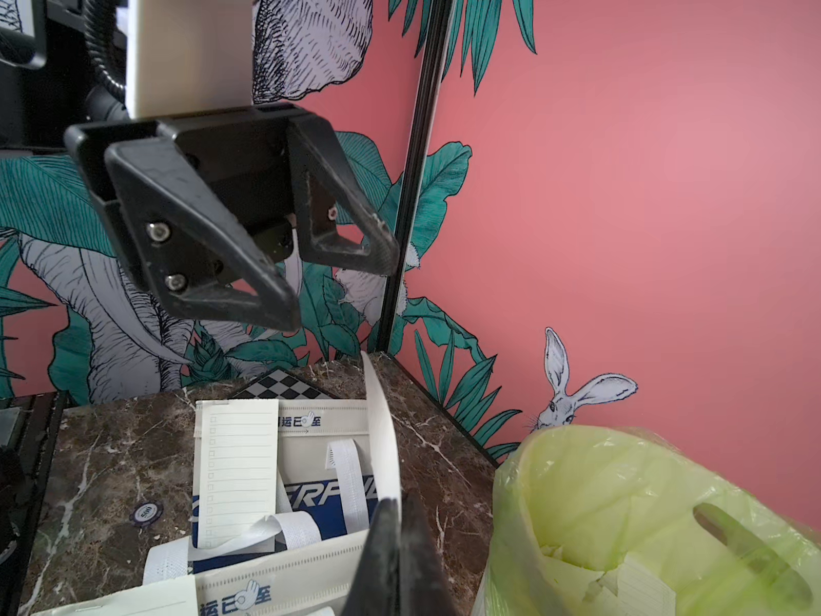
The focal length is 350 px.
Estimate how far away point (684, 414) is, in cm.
48.6
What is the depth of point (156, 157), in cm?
12.1
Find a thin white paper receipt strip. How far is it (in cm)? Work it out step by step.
Position in the image: (239, 463)
Endpoints: (199, 473), (276, 474)
Apparent size = sqrt((276 - 199)^2 + (474 - 473)^2) = 77 px
Real size ≈ 7.1 cm
Distance from the camera = focal length * real size / apparent size = 350 * 7.1 / 77 = 32.3 cm
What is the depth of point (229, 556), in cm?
31.7
